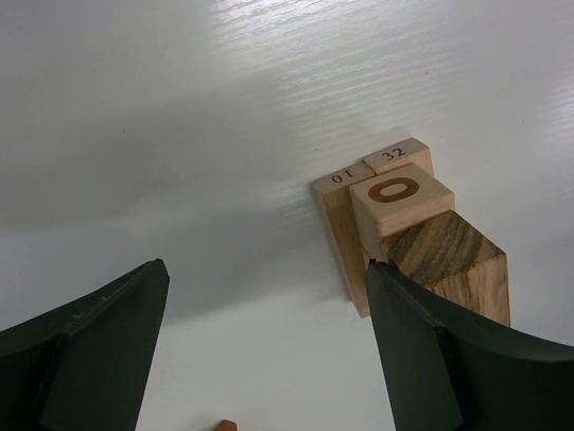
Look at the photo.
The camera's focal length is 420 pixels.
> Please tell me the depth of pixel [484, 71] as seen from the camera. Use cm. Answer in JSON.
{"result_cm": 17.4}
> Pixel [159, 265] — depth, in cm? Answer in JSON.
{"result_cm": 14.4}
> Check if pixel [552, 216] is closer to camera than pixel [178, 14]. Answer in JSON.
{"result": false}
